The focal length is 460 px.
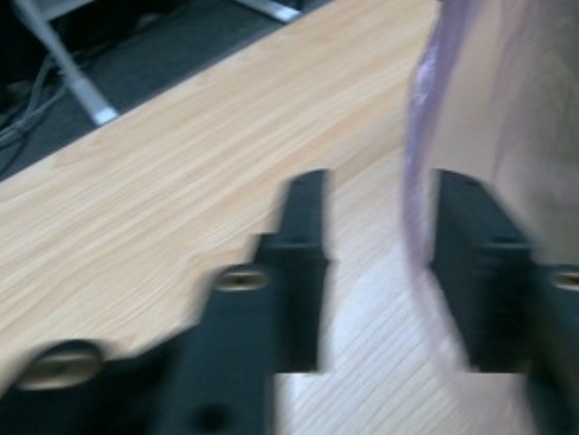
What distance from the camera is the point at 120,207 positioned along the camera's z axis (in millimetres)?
301

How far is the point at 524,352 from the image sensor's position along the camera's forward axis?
0.076m

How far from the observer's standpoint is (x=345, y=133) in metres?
0.298

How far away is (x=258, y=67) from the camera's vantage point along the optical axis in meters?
0.378

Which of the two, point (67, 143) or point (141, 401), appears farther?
point (67, 143)

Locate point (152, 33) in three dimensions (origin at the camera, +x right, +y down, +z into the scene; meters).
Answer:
(-0.552, -0.750, 1.929)

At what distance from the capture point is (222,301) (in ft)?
0.237

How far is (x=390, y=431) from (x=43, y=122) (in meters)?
1.769

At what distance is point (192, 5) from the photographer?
6.632 feet

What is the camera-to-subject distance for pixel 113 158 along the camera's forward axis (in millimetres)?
336

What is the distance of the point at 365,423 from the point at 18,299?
0.660ft

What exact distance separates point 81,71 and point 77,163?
1699mm

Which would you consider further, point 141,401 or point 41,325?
point 41,325

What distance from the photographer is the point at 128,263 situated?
269 millimetres

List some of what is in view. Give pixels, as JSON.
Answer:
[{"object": "purple bag", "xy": [416, 195]}]

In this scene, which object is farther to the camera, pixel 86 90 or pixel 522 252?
pixel 86 90

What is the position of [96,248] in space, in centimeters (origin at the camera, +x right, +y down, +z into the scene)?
(-11.0, 1.8, 28.2)

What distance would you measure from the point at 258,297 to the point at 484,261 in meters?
0.038
